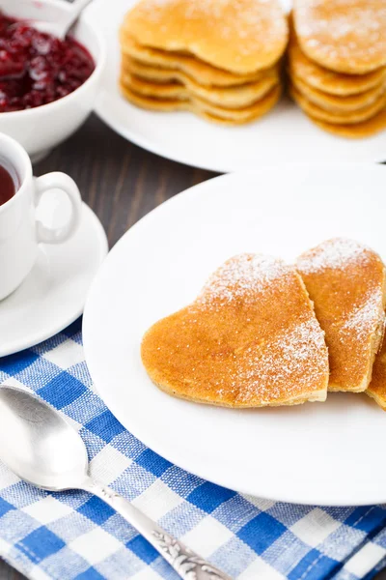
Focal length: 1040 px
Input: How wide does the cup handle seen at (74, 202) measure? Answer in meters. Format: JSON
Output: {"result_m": 0.03}
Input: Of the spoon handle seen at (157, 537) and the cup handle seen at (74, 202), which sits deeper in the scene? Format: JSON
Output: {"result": "cup handle"}
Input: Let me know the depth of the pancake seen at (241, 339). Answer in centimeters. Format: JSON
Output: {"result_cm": 53}
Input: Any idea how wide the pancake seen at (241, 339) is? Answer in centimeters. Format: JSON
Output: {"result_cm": 9}
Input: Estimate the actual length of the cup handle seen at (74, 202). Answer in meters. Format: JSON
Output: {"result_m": 0.04}
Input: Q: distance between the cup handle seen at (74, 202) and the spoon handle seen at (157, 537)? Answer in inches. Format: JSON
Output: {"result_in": 8}
